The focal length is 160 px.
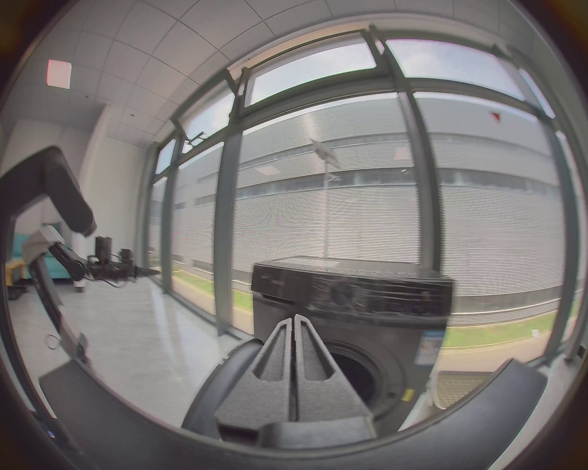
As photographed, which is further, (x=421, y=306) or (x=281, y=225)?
(x=281, y=225)

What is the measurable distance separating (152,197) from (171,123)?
148.9 cm

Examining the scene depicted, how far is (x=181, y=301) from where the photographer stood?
1.695 m

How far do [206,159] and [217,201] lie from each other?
83.3 cm

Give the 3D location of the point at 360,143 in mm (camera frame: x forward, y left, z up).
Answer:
(935, -452, 619)

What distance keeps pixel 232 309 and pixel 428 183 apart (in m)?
1.716

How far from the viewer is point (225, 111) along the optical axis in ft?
5.090

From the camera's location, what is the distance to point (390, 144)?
0.852 m

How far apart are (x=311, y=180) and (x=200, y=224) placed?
1.295 meters

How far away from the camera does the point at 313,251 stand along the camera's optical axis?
1023 mm

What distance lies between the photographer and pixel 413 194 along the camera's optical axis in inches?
30.96

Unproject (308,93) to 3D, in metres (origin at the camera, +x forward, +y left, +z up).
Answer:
(1.046, -0.125, 1.174)

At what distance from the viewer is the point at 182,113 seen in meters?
1.806

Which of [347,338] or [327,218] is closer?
[347,338]

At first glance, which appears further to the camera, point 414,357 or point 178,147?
point 178,147

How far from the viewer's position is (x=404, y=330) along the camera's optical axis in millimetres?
316

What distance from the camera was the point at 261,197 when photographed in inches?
49.47
